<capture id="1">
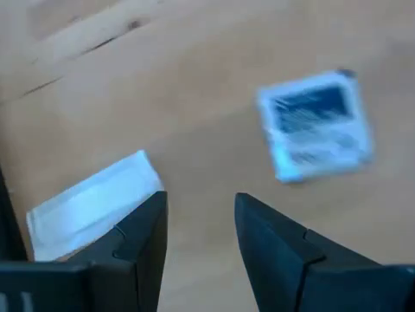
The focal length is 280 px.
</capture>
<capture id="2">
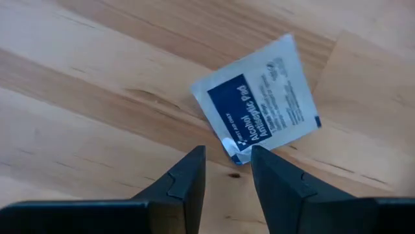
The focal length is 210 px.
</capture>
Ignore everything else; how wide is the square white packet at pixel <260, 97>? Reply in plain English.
Best guess: 5.4 cm.
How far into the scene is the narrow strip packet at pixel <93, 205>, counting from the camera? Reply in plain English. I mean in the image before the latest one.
Depth: 19.5 cm.
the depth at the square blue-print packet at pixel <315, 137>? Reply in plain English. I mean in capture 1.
That's 17.0 cm.
